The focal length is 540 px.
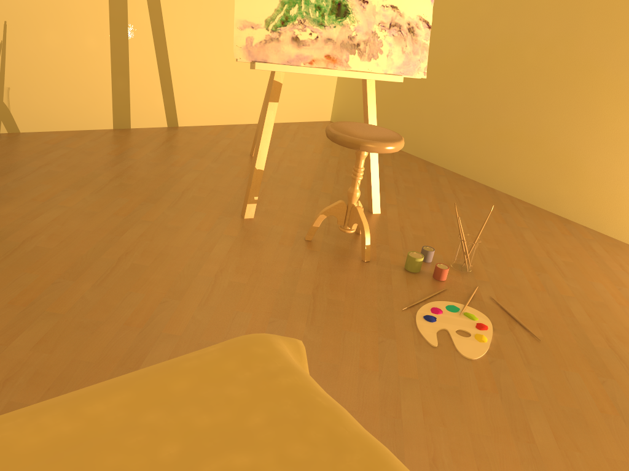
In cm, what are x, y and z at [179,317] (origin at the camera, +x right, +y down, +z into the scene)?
(-46, 28, 186)

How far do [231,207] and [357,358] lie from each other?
1.27 meters

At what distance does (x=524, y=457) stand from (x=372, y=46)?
197 centimetres

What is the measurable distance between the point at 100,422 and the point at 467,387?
4.05 feet

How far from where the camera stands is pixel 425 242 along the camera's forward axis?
2.76 meters

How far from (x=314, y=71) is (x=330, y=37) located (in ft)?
0.60

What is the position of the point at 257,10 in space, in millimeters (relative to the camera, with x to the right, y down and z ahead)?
(-253, -995, 2401)

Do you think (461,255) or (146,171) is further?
(146,171)

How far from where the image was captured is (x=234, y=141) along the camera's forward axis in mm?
3905

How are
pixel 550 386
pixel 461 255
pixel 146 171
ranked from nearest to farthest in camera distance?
pixel 550 386, pixel 461 255, pixel 146 171

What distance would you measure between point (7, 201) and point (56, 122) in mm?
1183

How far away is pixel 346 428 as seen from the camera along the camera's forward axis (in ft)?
2.99

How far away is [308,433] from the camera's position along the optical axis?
0.89m

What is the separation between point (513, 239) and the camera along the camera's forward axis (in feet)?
9.80

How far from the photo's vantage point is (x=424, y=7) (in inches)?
109

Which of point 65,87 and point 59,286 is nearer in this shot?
point 59,286

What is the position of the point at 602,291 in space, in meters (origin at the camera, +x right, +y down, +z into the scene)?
(1.35, 0.26, 2.55)

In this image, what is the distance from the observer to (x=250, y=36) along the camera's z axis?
7.93ft

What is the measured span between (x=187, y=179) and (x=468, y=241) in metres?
1.57

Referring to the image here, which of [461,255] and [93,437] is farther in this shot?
[461,255]

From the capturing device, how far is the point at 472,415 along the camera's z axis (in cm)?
163

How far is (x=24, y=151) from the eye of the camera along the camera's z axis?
3082mm

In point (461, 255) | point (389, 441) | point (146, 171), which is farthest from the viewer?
point (146, 171)
